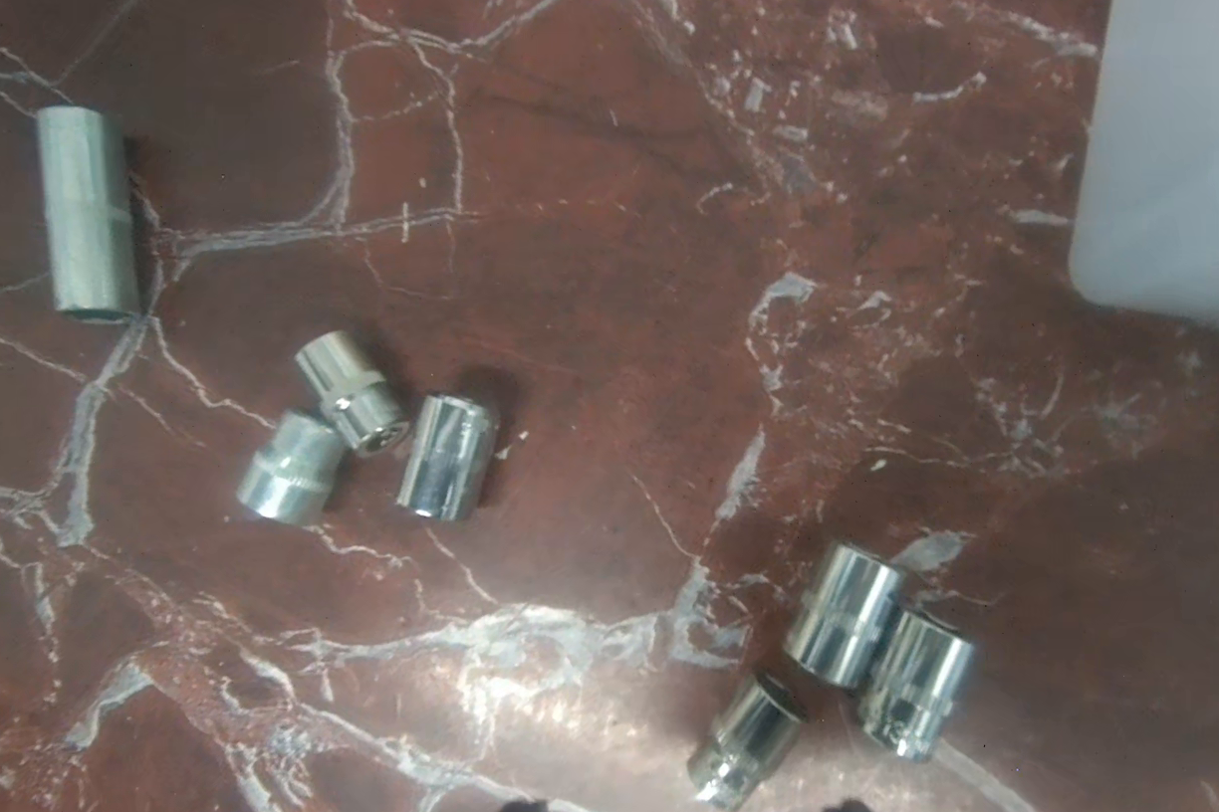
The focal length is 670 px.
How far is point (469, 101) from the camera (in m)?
0.17
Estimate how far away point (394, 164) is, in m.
0.17
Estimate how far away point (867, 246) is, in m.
0.15
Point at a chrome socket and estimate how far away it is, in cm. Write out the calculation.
Position in the image: (759, 723)
Endpoints: (703, 801), (785, 689)
Size in pixels = sqrt((785 - 703)**2 + (801 - 689)**2) = 139 px
Real size ~ 2.8 cm
Distance from the camera = focal length * real size / size in pixels = 670 * 2.8 / 139 = 13.5 cm
